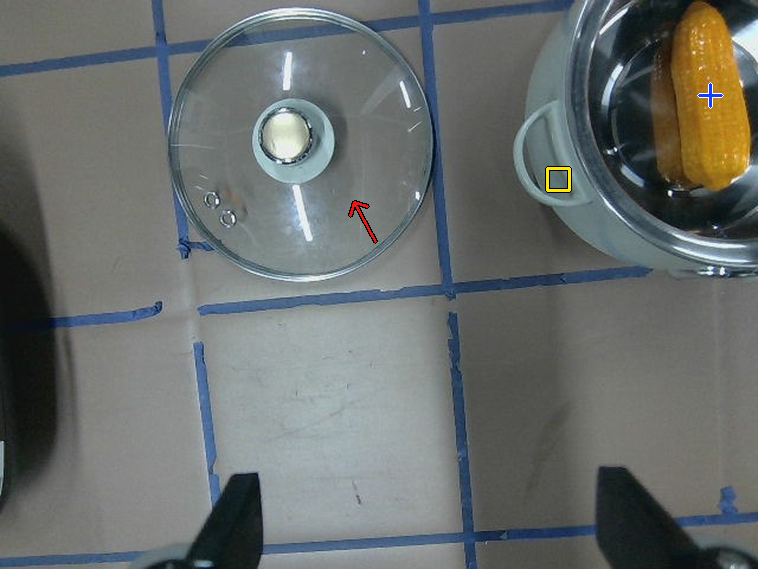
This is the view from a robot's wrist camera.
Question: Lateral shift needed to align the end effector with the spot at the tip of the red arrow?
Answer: 38 millimeters left.

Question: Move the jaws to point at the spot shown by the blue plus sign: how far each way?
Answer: 224 millimeters right / 170 millimeters up.

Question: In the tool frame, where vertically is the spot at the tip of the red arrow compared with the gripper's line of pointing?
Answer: 98 millimeters up.

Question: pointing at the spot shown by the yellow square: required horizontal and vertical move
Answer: 111 millimeters right / 108 millimeters up.

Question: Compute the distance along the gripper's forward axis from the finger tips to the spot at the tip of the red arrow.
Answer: 351 millimeters.

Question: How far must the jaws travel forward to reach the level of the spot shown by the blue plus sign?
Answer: 250 millimeters.

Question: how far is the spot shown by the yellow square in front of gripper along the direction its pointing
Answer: 236 millimeters.

